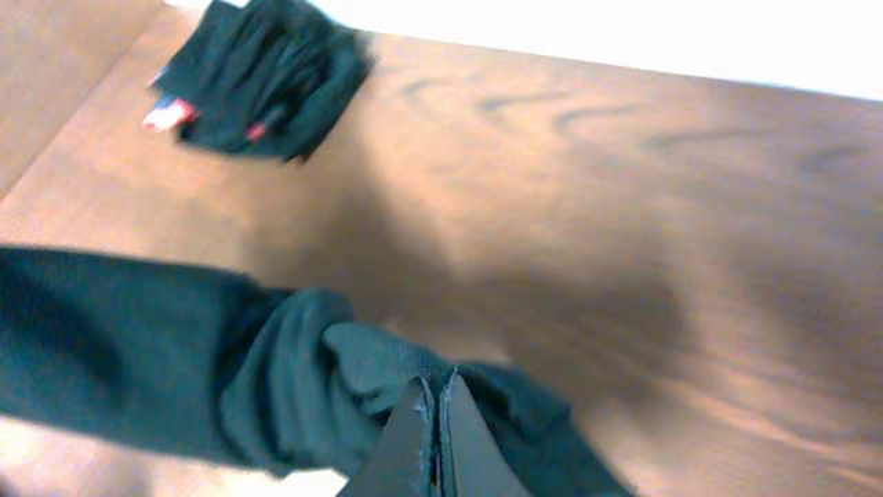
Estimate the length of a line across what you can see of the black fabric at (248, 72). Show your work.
Physical span ≈ 21.3 cm
Edge pixels: (193, 34), (330, 129)
Span in pixels = √((330 − 193)² + (129 − 34)²) = 167 px
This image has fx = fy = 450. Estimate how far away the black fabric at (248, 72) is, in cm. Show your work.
Distance = focal length × physical span / span in pixels = 450 × 21.3 / 167 = 57.4 cm
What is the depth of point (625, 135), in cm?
47.7
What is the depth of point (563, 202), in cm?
46.6
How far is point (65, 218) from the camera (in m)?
0.671
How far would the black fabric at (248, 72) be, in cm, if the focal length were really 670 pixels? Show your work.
Distance = focal length × physical span / span in pixels = 670 × 21.3 / 167 = 85.5 cm
